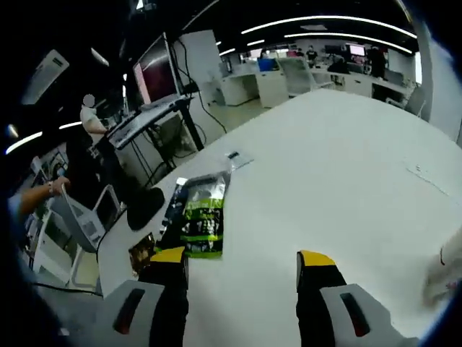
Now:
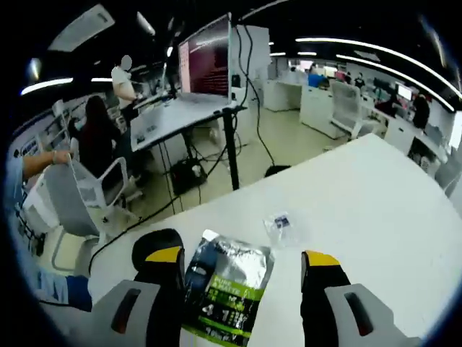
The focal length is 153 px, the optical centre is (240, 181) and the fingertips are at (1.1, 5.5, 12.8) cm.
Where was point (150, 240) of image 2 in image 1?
[140, 200]
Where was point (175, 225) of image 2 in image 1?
[157, 185]
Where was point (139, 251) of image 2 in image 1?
[134, 216]
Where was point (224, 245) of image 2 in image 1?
[192, 182]
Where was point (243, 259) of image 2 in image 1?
[207, 185]
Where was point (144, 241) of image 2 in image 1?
[135, 204]
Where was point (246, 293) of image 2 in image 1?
[212, 204]
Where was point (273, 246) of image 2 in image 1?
[228, 169]
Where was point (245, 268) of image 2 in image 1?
[209, 189]
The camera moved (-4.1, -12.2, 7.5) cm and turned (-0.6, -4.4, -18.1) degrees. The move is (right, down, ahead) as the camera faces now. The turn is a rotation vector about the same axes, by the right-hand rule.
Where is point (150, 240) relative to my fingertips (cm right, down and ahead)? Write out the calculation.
Same point in image 1: (140, 200)
Lens distortion: too large to triangulate
Depth by eye ≈ 19.5 cm
Right of the camera ≈ -14.0 cm
Down from the camera ≈ 9.1 cm
Offset = (right, down, depth) - fingertips = (-14.0, 9.1, 19.5) - (1.1, 5.5, 12.8) = (-15.1, 3.6, 6.7) cm
Between the fingers? no
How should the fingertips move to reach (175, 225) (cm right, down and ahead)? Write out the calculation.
Same point in image 1: (157, 185)
Lens distortion: too large to triangulate
Depth by eye ≈ 24.7 cm
Right of the camera ≈ -11.7 cm
Down from the camera ≈ 7.8 cm
Offset = (right, down, depth) - fingertips = (-11.7, 7.8, 24.7) - (1.1, 5.5, 12.8) = (-12.8, 2.3, 11.9) cm
Between the fingers? no
